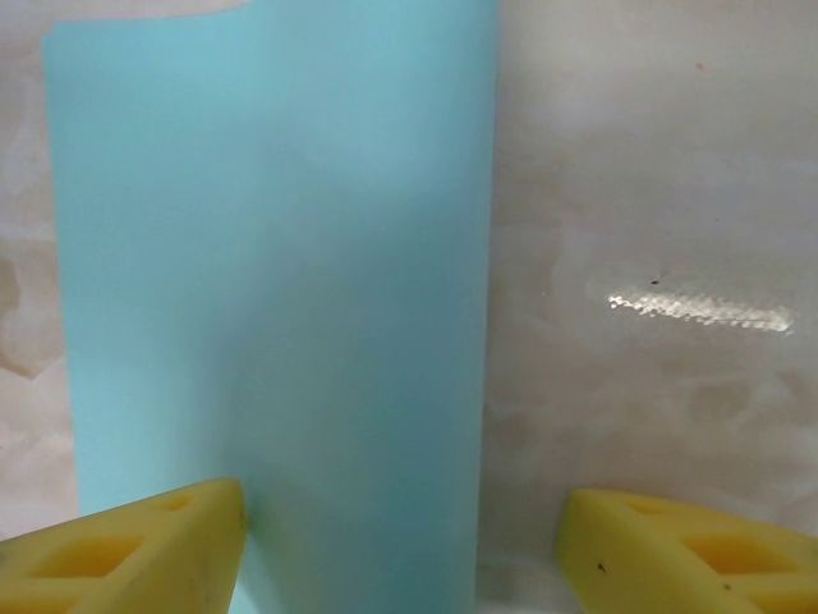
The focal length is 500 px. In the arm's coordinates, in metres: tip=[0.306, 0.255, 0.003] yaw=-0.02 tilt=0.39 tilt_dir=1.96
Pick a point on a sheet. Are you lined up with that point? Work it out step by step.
Sheet: pixel (269, 282)
Going straight down, the gripper lands at: (412, 502)
Error right in the image ~ -0.024 m
Error up in the image ~ 0.042 m
Image right, in the arm's axes = (cos(yaw), sin(yaw)) = (cos(-0.02), sin(-0.02)) = (1.000, -0.020)
Image up, in the arm's axes = (-sin(yaw), cos(yaw)) = (0.020, 1.000)
Move = error right * image right + error up * image up = -0.024 * (1.000, -0.020) + 0.042 * (0.020, 1.000) = (-0.023, 0.042) m
Target = tip + move = (0.306, 0.255) + (-0.023, 0.042) = (0.283, 0.297) m
Distance to move = sqrt((-0.023)**2 + 0.042**2) = 0.048 m
Lined up (within 0.02 m)? 0.048 >= 0.02, so no
